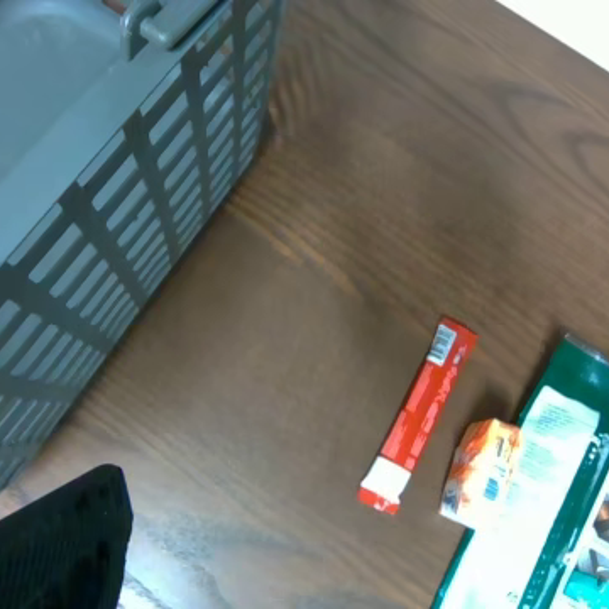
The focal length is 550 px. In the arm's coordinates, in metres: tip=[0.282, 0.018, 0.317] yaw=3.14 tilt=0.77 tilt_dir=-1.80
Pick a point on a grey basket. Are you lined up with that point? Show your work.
Grey basket: pixel (10, 305)
Going straight down, the gripper lands at: (283, 473)
Offset right in the image ≈ -0.118 m
Offset up in the image ≈ 0.064 m
Image right, in the arm's axes = (cos(yaw), sin(yaw)) = (cos(3.14), sin(3.14)) = (-1.000, 0.002)
Image up, in the arm's axes = (-sin(yaw), cos(yaw)) = (-0.002, -1.000)
Move = offset right × image right + offset up × image up = -0.118 × (-1.000, 0.002) + 0.064 × (-0.002, -1.000) = (0.118, -0.064) m
Target = tip + move = (0.282, 0.018) + (0.118, -0.064) = (0.400, -0.046) m
Length of the move = √(0.118² + (-0.064)²) = 0.134 m
Lined up (within 0.02 m)? 0.134 ≥ 0.02, so no
